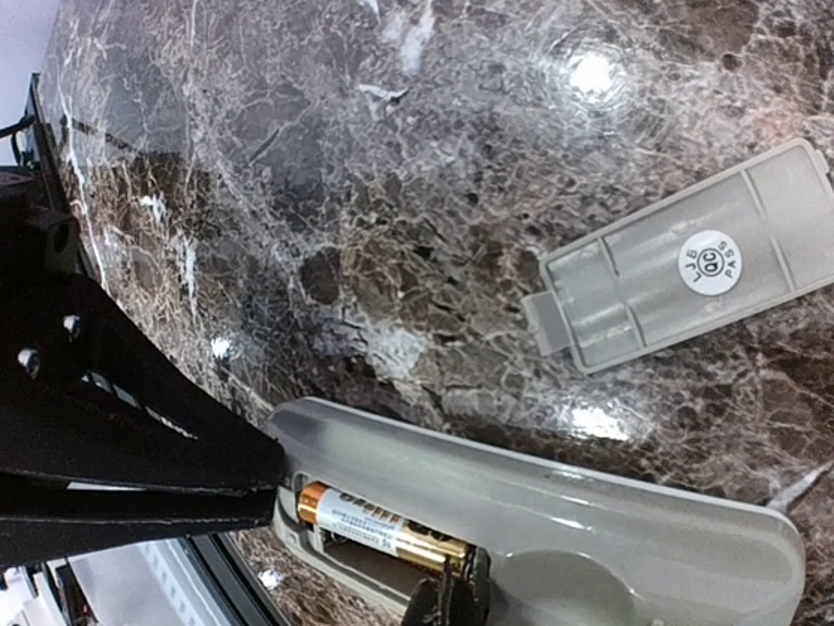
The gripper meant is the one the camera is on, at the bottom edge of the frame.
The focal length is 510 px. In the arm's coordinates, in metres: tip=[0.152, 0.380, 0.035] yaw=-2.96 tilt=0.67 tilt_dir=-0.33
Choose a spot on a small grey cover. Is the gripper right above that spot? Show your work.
Small grey cover: pixel (758, 235)
Where the gripper would land: (501, 547)
Error right in the picture ≈ 0.049 m
Error up in the picture ≈ 0.070 m
Picture right, in the arm's axes = (cos(yaw), sin(yaw)) = (cos(-2.96), sin(-2.96)) = (-0.984, -0.181)
Picture up, in the arm's axes = (-sin(yaw), cos(yaw)) = (0.181, -0.984)
Move = error right · picture right + error up · picture up = 0.049 · (-0.984, -0.181) + 0.070 · (0.181, -0.984) = (-0.036, -0.078) m
Target = tip + move = (0.152, 0.380) + (-0.036, -0.078) = (0.116, 0.302) m
Length of the move = √((-0.036)² + (-0.078)²) = 0.086 m
Lined up (within 0.02 m)? 0.086 ≥ 0.02, so no
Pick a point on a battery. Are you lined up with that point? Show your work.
Battery: pixel (339, 512)
Where the gripper would land: (501, 547)
Error right in the picture ≈ -0.027 m
Error up in the picture ≈ 0.011 m
Picture right, in the arm's axes = (cos(yaw), sin(yaw)) = (cos(-2.96), sin(-2.96)) = (-0.984, -0.181)
Picture up, in the arm's axes = (-sin(yaw), cos(yaw)) = (0.181, -0.984)
Move = error right · picture right + error up · picture up = -0.027 · (-0.984, -0.181) + 0.011 · (0.181, -0.984) = (0.029, -0.006) m
Target = tip + move = (0.152, 0.380) + (0.029, -0.006) = (0.181, 0.374) m
Length of the move = √(0.029² + (-0.006)²) = 0.030 m
Lined up (within 0.02 m)? 0.030 ≥ 0.02, so no
